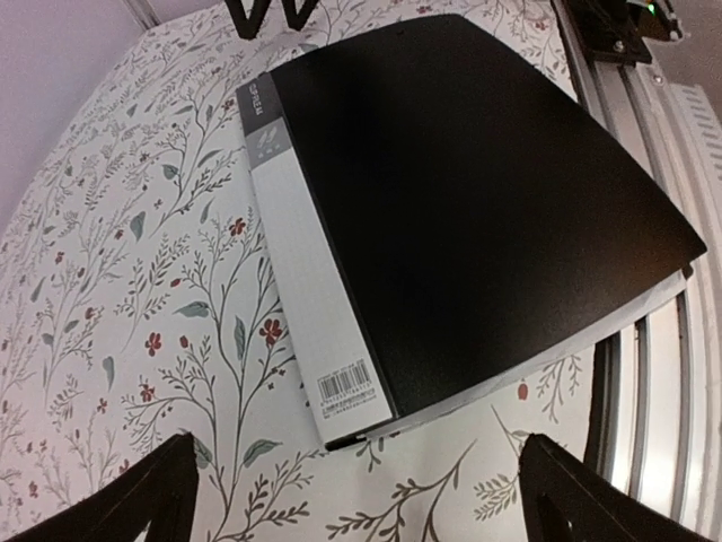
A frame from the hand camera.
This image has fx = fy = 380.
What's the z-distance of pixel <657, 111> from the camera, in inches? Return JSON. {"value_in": 8.9}
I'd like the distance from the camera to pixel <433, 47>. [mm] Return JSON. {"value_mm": 281}
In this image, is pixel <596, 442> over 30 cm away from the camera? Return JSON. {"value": false}
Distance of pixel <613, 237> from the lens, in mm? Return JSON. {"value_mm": 169}
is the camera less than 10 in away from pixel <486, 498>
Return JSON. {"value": true}
